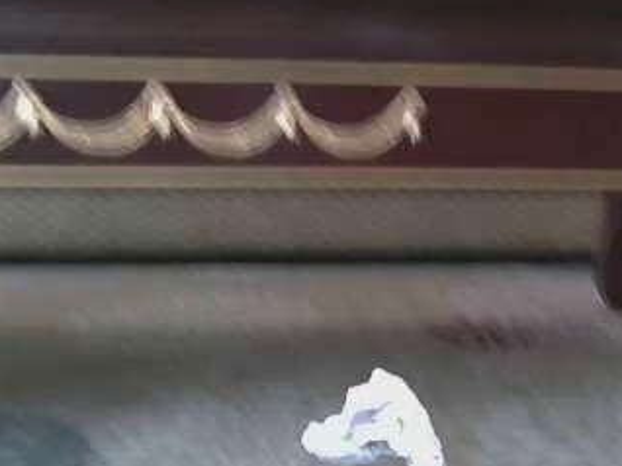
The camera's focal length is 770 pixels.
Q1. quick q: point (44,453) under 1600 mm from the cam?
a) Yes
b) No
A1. a

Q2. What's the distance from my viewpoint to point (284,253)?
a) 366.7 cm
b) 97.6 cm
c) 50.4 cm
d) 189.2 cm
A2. d

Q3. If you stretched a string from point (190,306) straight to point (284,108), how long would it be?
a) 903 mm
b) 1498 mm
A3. a

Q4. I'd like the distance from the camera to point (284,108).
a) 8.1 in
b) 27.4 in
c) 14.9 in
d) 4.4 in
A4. b

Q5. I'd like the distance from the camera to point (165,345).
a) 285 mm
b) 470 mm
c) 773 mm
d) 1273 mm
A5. d

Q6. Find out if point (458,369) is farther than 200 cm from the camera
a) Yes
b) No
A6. b

